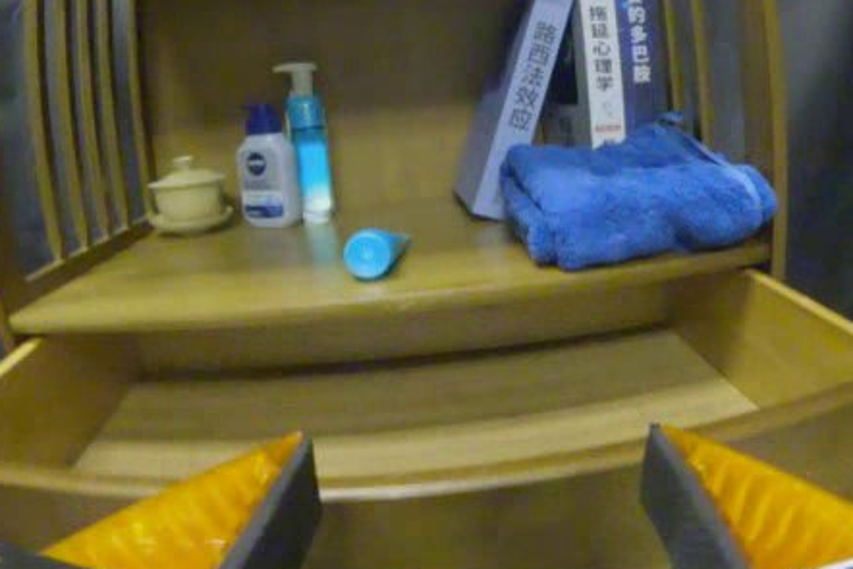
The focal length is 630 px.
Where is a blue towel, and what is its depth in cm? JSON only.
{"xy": [643, 197], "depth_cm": 40.2}
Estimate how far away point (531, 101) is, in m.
0.541
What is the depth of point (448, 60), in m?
0.684
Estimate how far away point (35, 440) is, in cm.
30.7
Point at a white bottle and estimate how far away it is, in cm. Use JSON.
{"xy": [265, 155], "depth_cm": 58.0}
